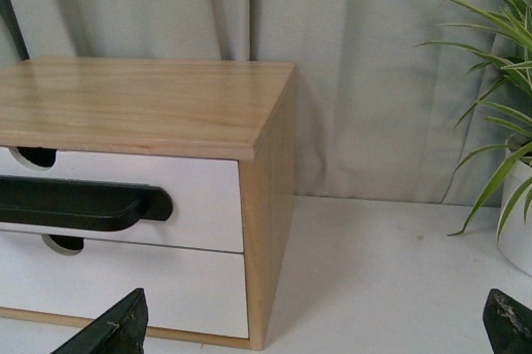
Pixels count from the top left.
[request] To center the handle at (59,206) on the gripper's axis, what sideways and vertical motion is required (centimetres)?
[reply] left: 16cm; down: 8cm
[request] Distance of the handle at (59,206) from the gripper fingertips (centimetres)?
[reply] approximately 26cm
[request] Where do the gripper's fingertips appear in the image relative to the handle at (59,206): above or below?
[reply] below
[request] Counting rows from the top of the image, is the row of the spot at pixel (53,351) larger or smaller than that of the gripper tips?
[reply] larger
